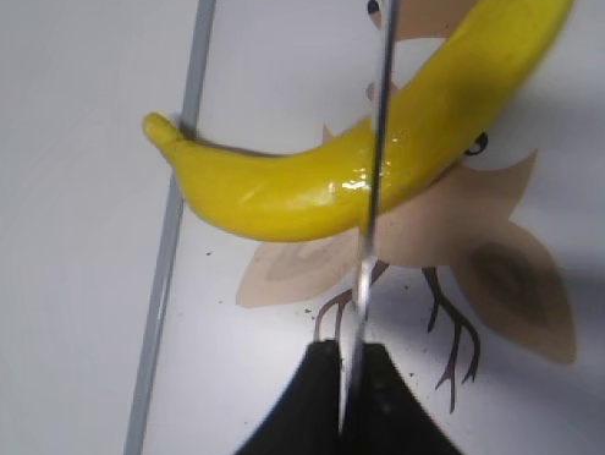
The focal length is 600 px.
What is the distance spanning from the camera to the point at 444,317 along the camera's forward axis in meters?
0.244

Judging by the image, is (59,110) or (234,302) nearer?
(234,302)

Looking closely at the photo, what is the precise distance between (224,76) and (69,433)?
0.577 ft

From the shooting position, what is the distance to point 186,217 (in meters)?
0.268

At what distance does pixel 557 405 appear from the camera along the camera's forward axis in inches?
9.22

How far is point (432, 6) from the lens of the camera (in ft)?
0.821

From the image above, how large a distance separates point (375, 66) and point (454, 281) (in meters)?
0.097

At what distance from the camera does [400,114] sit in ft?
0.708

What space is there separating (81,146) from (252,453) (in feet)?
0.776

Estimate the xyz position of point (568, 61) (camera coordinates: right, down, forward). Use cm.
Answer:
(10.7, -6.7, 23.8)

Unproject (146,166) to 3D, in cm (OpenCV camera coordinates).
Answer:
(-7.1, -2.8, 27.8)

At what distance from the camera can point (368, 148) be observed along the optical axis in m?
0.217

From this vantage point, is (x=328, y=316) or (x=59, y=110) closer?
(x=328, y=316)

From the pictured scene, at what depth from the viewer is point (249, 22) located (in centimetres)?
26.7

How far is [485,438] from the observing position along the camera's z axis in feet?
0.784

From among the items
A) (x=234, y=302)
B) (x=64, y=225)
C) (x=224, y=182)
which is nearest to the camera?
(x=224, y=182)

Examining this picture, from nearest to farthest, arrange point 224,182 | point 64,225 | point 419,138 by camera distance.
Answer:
point 419,138
point 224,182
point 64,225

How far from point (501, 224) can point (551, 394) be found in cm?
7.0

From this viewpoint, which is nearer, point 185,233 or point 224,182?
point 224,182

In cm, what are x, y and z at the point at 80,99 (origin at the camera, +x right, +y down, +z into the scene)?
(-10.3, -5.9, 28.6)

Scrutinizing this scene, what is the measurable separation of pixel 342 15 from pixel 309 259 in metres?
0.106

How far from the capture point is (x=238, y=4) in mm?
269

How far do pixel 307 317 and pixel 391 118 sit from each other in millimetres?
92
